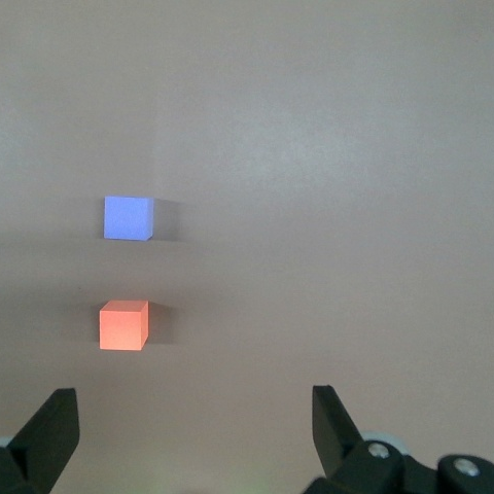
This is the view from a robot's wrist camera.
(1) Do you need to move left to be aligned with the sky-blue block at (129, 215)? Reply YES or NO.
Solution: YES
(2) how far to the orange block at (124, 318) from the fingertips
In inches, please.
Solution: 17.5 in
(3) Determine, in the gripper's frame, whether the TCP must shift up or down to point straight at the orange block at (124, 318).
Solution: down
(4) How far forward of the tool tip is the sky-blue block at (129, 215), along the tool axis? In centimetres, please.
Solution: 41.2 cm
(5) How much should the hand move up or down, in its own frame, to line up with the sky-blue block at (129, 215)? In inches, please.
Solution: up 2.3 in
